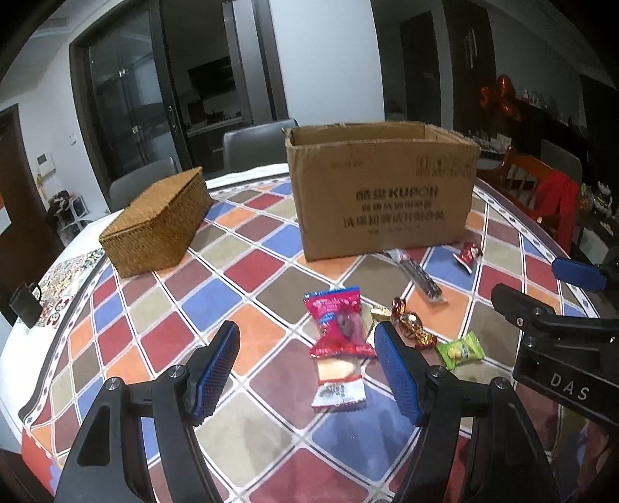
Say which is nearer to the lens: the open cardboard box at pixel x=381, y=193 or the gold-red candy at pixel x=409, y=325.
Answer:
gold-red candy
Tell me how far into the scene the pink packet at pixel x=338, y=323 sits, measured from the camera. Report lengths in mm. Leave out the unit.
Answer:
204
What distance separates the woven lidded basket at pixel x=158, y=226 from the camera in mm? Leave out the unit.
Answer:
313
